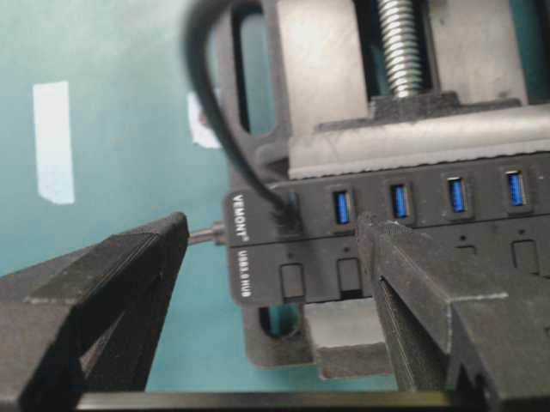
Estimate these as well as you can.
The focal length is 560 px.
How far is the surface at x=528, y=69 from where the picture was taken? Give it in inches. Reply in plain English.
The surface at x=528, y=69 sits about 10.3 inches away.
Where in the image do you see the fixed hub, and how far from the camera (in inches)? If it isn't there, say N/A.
x=318, y=235, 8.0 inches
